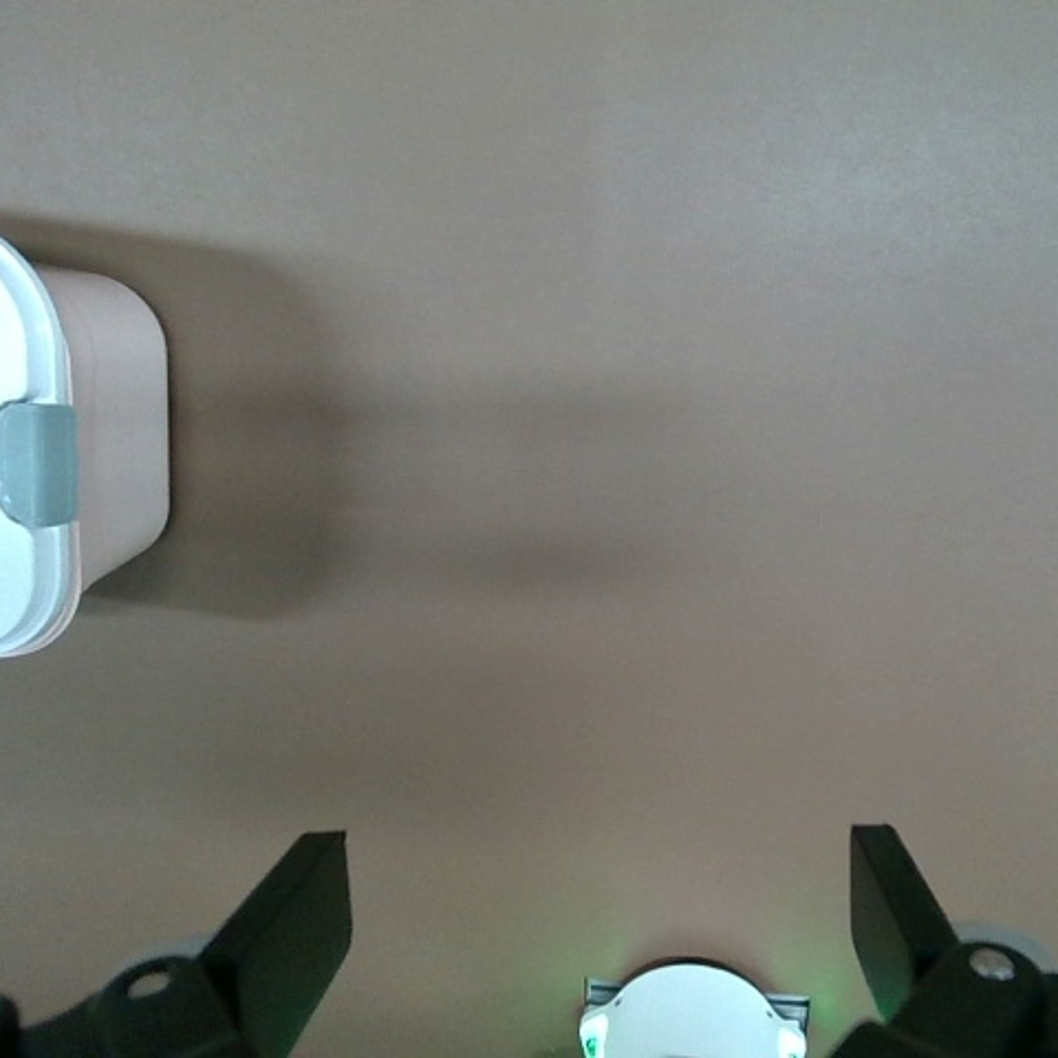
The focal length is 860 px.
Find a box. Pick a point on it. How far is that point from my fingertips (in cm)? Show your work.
Where the fingertips would meet: at (601, 843), depth ≈ 16.4 cm
Box: at (47, 472), depth ≈ 44.0 cm
Forward = object depth - fingertip depth = 44.0 - 16.4 = 27.6 cm
Right of the fingertips ≈ -30.7 cm
Down from the fingertips ≈ -9.1 cm
Distance = √(forward² + right² + down²) = √(27.6² + (-30.7)² + (-9.1)²) = 42.3 cm
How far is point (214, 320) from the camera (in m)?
0.574
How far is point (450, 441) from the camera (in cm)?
58.7
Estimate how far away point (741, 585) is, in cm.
60.2
